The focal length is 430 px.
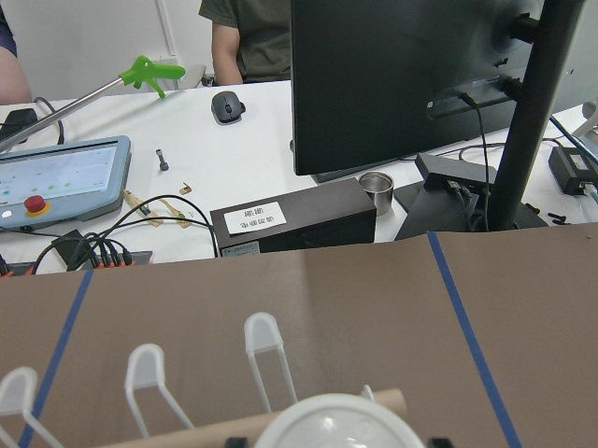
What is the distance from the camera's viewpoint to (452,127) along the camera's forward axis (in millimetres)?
580

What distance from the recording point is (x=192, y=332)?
0.432 m

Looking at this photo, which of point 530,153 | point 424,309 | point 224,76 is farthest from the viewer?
point 224,76

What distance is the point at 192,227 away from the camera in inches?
27.56

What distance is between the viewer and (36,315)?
0.457 m

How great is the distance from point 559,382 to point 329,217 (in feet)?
1.068

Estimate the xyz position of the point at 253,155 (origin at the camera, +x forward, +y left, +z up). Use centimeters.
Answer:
(84.5, 9.1, 13.2)

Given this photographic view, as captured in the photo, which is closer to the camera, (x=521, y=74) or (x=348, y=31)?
(x=348, y=31)

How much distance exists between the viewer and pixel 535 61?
1.533 feet

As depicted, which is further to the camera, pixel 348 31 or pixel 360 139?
pixel 360 139

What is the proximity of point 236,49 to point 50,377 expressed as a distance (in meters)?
1.161

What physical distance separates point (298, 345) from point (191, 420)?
114 millimetres

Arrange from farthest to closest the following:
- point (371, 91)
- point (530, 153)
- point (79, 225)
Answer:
1. point (79, 225)
2. point (530, 153)
3. point (371, 91)

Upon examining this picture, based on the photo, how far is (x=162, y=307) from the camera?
456 mm

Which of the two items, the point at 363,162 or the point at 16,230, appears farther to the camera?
the point at 16,230

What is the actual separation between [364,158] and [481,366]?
0.289 m

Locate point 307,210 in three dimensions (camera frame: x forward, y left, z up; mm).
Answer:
(614, -11, 17)

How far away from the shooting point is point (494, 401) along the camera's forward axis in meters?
0.365

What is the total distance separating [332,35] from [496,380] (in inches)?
14.28

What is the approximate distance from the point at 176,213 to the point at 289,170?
219 millimetres

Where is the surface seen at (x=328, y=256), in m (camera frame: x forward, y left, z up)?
(0.497, -0.032, -0.039)

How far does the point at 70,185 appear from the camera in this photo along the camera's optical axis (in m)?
0.752

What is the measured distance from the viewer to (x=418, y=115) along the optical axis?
21.41 inches
